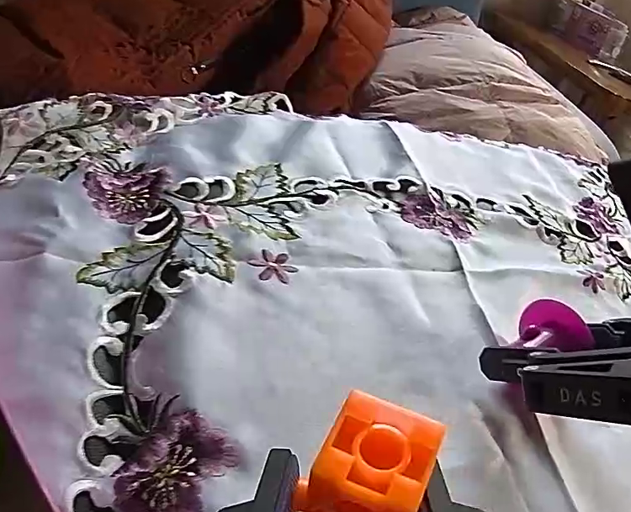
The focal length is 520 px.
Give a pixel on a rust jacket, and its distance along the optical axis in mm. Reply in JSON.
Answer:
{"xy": [194, 34], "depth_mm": 642}

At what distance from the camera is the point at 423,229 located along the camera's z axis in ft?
1.242

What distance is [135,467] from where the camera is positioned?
0.201 meters

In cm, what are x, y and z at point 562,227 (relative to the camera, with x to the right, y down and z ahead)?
(22.6, -3.2, 44.0)

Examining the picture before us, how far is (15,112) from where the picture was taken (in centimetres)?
35.8

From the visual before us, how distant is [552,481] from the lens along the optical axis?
0.754 feet

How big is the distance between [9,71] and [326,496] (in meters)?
0.681

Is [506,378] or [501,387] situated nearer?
[506,378]

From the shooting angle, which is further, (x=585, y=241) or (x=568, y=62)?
(x=568, y=62)

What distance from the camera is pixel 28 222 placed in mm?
294

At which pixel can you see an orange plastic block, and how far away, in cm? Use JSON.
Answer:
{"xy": [375, 480], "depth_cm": 9.1}

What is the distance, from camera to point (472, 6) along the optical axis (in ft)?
3.165

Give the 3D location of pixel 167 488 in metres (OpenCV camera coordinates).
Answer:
(-0.063, 0.094, 0.193)

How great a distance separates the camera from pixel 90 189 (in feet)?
1.094

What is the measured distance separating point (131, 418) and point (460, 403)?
0.553 feet

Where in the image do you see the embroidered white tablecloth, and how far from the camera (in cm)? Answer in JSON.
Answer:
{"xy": [329, 261], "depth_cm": 32.5}

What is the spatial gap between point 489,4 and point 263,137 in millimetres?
1143

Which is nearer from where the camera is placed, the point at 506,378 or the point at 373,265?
the point at 506,378

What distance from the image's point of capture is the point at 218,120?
0.437m

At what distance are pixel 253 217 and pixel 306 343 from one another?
10.9cm
